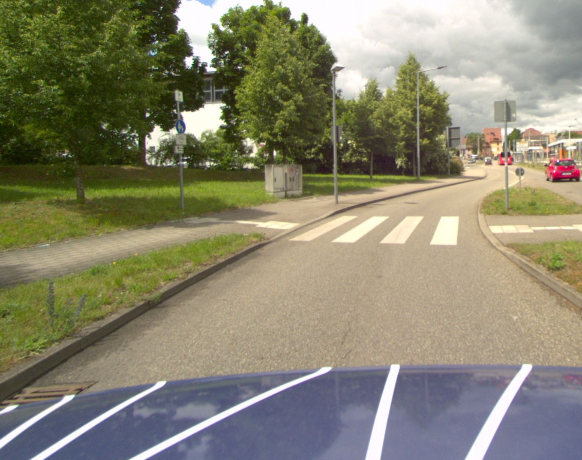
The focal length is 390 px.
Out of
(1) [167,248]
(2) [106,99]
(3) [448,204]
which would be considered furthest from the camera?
(3) [448,204]

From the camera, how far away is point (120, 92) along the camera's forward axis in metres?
10.6

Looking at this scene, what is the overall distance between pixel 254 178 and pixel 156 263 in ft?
58.5

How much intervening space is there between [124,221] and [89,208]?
4.76 feet

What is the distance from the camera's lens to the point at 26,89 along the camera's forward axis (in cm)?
947

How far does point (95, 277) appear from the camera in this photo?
672cm

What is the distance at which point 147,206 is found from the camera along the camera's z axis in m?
12.9

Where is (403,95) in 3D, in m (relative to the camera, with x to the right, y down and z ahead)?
(9.37, -11.08, 30.44)

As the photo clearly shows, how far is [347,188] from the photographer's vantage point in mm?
20080

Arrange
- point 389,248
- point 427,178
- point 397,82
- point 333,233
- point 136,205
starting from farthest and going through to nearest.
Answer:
point 397,82 → point 427,178 → point 136,205 → point 333,233 → point 389,248

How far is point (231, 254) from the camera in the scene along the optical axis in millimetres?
7769

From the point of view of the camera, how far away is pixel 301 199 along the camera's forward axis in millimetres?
16848

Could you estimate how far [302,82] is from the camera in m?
17.1

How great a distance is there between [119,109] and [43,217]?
2.91 metres

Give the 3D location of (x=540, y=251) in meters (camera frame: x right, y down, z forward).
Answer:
(4.43, 0.47, 6.23)

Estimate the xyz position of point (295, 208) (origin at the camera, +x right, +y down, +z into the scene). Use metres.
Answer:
(0.31, -0.73, 14.06)

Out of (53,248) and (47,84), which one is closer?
(53,248)

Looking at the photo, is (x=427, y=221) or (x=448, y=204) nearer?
(x=427, y=221)

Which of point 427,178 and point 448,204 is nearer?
point 448,204

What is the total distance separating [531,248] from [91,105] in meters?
10.7

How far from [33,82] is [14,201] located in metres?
4.81

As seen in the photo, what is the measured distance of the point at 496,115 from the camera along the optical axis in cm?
940

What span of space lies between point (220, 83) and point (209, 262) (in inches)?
706
